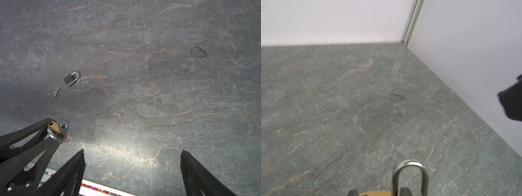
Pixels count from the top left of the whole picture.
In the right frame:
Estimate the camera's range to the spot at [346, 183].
Approximately 26.5 cm
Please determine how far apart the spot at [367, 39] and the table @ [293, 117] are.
Approximately 46.5 cm
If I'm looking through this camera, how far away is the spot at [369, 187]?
Approximately 27.1 cm
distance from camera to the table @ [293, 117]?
Approximately 32.1 cm
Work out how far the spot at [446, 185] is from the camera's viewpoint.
Approximately 32.3 cm
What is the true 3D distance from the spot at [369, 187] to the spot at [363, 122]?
Approximately 14.0 cm
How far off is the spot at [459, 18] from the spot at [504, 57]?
Approximately 19.3 cm
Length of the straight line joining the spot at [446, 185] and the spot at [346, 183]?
Approximately 19.8 cm
